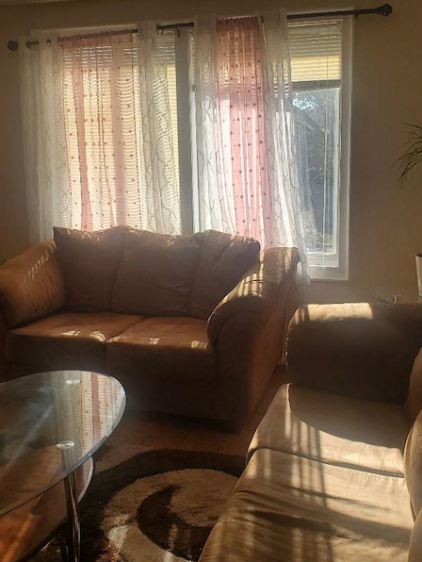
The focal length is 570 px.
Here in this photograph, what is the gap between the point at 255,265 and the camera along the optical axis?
3.30 meters

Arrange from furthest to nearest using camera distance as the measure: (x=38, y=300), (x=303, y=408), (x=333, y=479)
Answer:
(x=38, y=300) → (x=303, y=408) → (x=333, y=479)

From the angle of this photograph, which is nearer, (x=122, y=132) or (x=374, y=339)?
(x=374, y=339)

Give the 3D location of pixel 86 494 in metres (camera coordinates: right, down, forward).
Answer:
(-0.51, 0.88, 2.42)

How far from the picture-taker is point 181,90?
3.77m

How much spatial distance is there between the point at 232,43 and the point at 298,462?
2.72 metres

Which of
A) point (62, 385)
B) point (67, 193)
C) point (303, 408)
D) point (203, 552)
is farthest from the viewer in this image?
point (67, 193)

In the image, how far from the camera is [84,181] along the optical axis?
4.01 metres

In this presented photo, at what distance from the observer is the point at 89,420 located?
2187 millimetres

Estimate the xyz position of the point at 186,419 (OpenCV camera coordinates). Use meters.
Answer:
(-0.13, 0.74, 3.12)

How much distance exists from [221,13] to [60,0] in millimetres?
1149

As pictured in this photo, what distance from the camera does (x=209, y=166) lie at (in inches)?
146

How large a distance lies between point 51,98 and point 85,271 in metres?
1.29

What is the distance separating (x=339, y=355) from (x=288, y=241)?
1525 millimetres

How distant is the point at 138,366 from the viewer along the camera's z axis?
301 cm

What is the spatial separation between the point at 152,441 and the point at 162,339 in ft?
1.67

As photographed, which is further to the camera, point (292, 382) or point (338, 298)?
point (338, 298)

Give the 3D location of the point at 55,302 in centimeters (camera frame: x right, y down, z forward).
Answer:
(-97, 13, 357)

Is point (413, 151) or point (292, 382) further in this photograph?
point (413, 151)

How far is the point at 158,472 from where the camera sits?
2562 mm

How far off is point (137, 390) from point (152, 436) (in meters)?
0.26

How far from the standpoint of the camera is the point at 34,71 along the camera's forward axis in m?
3.93

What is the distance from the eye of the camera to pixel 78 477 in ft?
7.00
